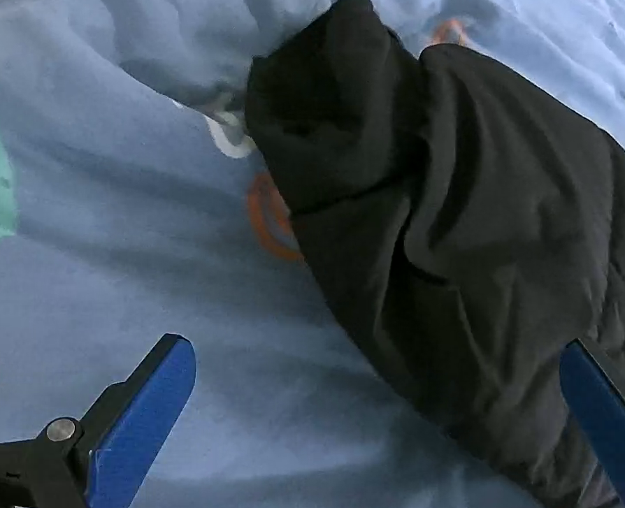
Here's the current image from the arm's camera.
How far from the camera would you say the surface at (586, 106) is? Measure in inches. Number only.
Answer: 10.0
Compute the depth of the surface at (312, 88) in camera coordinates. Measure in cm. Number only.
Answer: 14.9
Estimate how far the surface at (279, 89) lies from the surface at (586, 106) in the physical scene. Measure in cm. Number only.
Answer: 23.7
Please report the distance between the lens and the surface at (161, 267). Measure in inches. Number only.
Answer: 5.9
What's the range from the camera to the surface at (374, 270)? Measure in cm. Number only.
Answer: 13.0
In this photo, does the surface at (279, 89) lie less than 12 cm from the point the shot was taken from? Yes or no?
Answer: no
